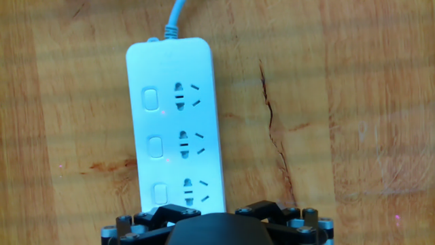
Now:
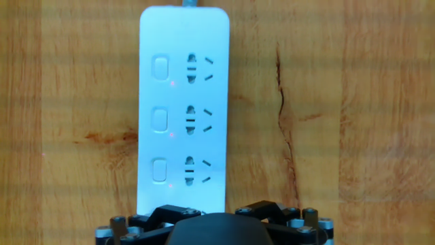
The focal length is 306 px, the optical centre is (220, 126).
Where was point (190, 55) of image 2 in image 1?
[177, 84]
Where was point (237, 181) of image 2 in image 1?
[236, 194]
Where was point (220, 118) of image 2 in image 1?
[212, 140]
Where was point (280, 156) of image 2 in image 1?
[274, 166]
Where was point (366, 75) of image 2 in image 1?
[350, 81]
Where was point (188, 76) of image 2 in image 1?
[177, 104]
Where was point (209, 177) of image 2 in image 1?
[207, 196]
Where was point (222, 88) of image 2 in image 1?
[210, 111]
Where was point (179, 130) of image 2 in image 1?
[174, 155]
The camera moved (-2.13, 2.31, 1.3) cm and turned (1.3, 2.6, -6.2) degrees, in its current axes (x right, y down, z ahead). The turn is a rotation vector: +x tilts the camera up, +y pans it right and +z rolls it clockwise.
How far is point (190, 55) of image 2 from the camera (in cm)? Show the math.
Same point in image 1: (177, 84)
Lens distortion: small
Without the rotation = (177, 84) rotated by (-1.3, -2.6, 6.2) degrees = (167, 86)
Shift in y = 86 − 55 = 31 px
Pixels from centre = 86 − 126 = -40 px
Depth = (focal length × move down − pixels from centre × move ahead) ÷ shift = (306 × 2.31 − (-40) × 1.3) ÷ 31 = (706.86 − (-52)) ÷ 31 = 758.86 ÷ 31 = 24.5 cm
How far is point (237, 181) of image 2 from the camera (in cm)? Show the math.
Same point in image 1: (236, 194)
Lens distortion: small
Without the rotation = (236, 194) rotated by (-1.3, -2.6, 6.2) degrees = (214, 202)
Shift in x = 214 − 237 = -23 px
Pixels from centre = 214 − 220 = -6 px
Depth = (focal length × move right − pixels from centre × move ahead) ÷ shift = (306 × (-2.13) − (-6) × 1.3) ÷ (-23) = (-651.78 − (-7.8)) ÷ (-23) = -643.98 ÷ (-23) = 28.0 cm
